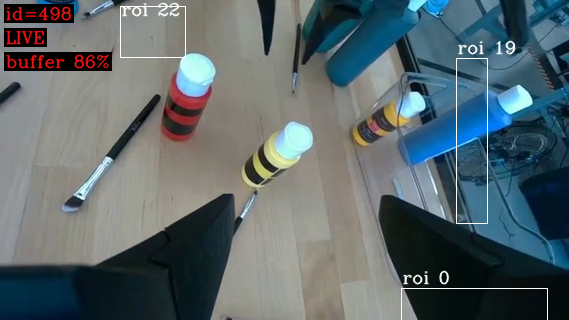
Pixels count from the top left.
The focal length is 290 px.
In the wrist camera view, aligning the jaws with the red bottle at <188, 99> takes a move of 0.088 m left and 0.018 m up.
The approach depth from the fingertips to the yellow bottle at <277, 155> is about 0.141 m.
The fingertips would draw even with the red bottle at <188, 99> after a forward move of 0.139 m.
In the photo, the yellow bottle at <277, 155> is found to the left of the gripper.
